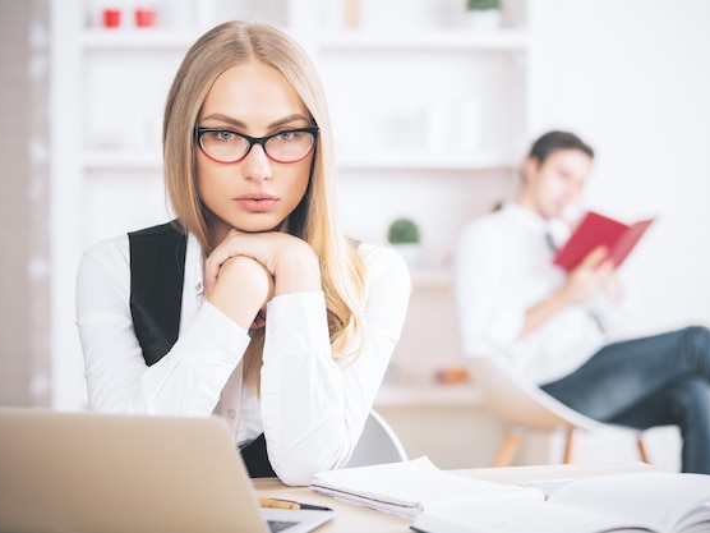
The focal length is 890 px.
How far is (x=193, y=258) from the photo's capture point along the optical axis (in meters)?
1.45

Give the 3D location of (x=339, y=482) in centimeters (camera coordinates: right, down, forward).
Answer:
(-2, 24, 98)

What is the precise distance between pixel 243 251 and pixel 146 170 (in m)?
2.41

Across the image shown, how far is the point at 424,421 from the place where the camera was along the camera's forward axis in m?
3.72

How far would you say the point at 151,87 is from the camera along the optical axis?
11.8 ft

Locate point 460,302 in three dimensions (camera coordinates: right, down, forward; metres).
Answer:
(0.36, 0.12, 3.04)

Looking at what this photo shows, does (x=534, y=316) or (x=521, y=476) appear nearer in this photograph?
(x=521, y=476)

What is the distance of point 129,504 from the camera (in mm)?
770

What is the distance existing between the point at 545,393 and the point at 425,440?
890mm

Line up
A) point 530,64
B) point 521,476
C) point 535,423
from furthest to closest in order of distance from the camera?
1. point 530,64
2. point 535,423
3. point 521,476

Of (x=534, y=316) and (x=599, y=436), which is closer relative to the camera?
(x=534, y=316)

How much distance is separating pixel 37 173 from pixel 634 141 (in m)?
2.59

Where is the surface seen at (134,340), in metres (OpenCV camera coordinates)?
(-0.34, 0.11, 1.36)

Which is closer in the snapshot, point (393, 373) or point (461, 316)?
point (461, 316)

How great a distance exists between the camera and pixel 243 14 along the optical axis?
142 inches

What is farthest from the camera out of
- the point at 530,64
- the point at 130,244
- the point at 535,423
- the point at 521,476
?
the point at 530,64

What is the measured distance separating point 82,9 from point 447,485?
2948 mm

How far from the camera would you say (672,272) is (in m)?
3.73

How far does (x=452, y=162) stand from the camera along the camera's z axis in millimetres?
3484

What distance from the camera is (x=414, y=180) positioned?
3.68 meters

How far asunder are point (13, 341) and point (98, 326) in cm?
290

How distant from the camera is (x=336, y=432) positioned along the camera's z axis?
3.93 feet

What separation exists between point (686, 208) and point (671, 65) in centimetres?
61
